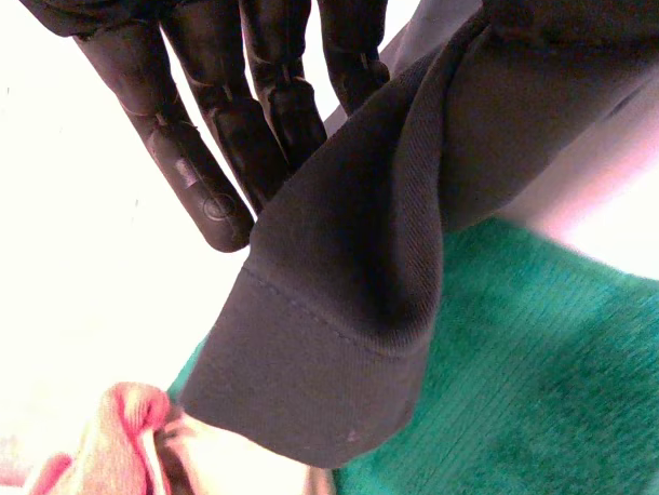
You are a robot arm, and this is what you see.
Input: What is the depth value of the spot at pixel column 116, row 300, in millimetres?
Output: The camera is 527 mm from the spot at pixel column 116, row 300.
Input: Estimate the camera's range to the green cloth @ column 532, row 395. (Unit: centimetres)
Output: That's 17.9 cm.
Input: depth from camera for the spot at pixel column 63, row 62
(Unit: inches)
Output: I'd estimate 17.9 in.
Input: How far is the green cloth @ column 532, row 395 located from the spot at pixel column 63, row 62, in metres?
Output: Estimated: 0.530 m.
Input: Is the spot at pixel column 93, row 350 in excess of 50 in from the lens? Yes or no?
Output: no
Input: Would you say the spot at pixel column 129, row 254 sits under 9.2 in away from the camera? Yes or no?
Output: no
